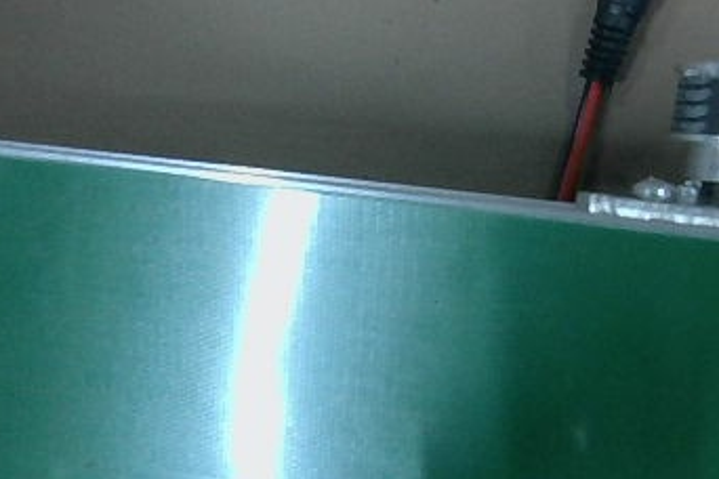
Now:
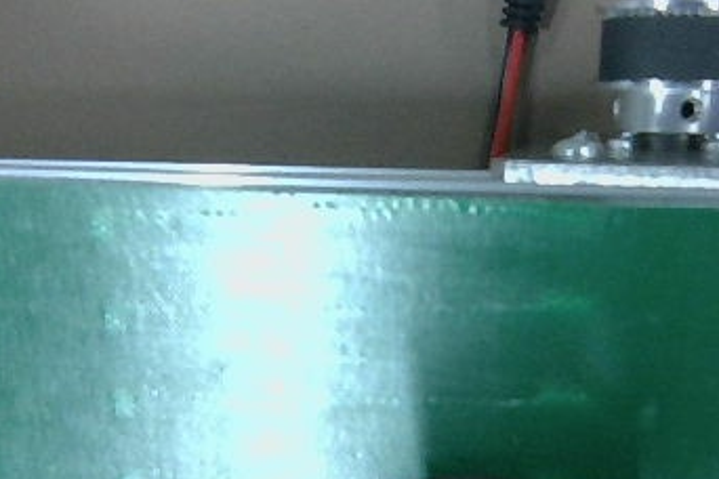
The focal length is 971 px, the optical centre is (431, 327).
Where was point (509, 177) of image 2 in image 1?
[593, 209]
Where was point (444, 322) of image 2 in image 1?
[523, 333]
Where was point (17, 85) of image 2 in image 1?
[124, 89]
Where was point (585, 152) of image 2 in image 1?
[661, 193]
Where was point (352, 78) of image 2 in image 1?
[436, 111]
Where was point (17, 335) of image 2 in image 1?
[128, 312]
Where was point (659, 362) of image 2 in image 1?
[714, 384]
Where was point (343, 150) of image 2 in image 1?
[421, 175]
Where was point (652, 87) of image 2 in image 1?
out of view
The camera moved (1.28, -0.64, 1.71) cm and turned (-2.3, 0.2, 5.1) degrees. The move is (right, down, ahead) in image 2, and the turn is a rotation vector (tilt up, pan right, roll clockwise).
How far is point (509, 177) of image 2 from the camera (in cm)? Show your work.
In image 1: (593, 209)
Lens distortion: small
Without the rotation = (593, 209) rotated by (2.3, -0.2, -5.1) degrees = (578, 155)
Disparity in x = 578 - 509 = 69 px
Pixels from centre = 578 - 431 = 147 px
Depth = (focal length · move right - pixels from centre · move ahead) / disparity = (971 · 1.28 - 147 · 1.71) / 69 = (1242.88 - 251.37) / 69 = 991.51 / 69 = 14.4 cm
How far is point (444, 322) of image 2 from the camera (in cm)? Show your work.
In image 1: (523, 333)
Lens distortion: small
Without the rotation = (523, 333) rotated by (2.3, -0.2, -5.1) degrees = (518, 286)
Disparity in x = 518 - 444 = 74 px
Pixels from centre = 518 - 431 = 87 px
Depth = (focal length · move right - pixels from centre · move ahead) / disparity = (971 · 1.28 - 87 · 1.71) / 74 = (1242.88 - 148.77) / 74 = 1094.11 / 74 = 14.8 cm
